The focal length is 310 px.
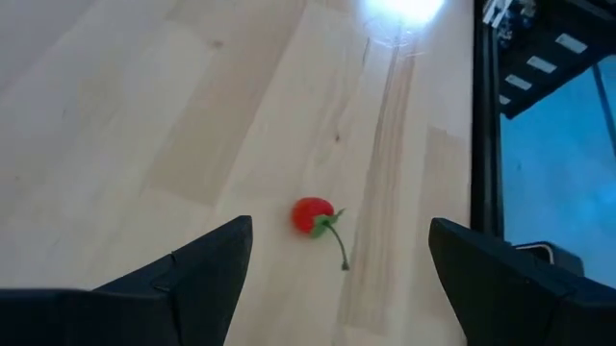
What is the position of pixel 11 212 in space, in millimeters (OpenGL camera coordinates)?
(-159, -19, -164)

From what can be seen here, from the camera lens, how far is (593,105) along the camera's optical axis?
2015 millimetres

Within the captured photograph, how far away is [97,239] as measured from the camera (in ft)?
0.559

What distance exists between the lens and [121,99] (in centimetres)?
20.7

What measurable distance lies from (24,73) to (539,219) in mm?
1805

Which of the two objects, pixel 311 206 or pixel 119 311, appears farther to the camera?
pixel 311 206

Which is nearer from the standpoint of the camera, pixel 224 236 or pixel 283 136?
pixel 224 236

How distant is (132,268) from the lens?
17.0cm

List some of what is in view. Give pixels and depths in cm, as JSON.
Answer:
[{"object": "lone strawberry", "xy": [312, 215], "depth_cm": 19.8}]

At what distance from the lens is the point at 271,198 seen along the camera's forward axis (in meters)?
0.209

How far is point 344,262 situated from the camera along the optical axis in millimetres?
205

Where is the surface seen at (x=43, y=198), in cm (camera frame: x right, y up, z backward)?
(-14.8, -1.2, -17.1)

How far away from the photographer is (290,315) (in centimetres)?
18.3

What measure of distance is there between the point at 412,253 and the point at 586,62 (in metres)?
0.503

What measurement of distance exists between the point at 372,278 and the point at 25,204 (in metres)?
0.206

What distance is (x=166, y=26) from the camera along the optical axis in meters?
0.241

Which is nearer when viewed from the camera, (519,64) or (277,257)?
(277,257)

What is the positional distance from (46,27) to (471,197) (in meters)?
0.343
